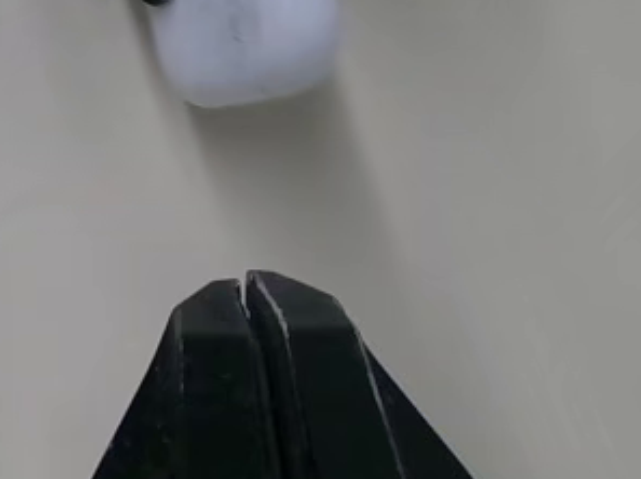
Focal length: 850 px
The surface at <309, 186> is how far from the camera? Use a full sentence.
The depth of the surface at <309, 186> is 22.6cm.
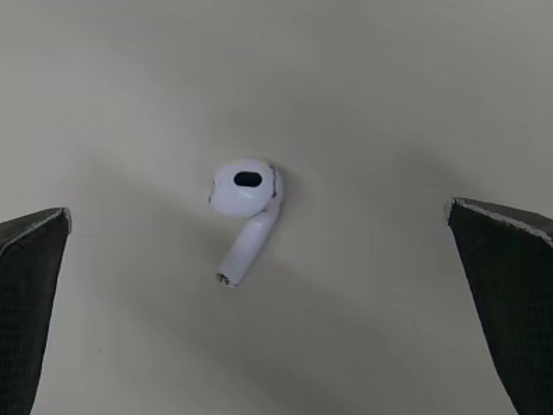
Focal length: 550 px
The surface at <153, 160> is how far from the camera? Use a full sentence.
The depth of the surface at <153, 160> is 13.7cm.
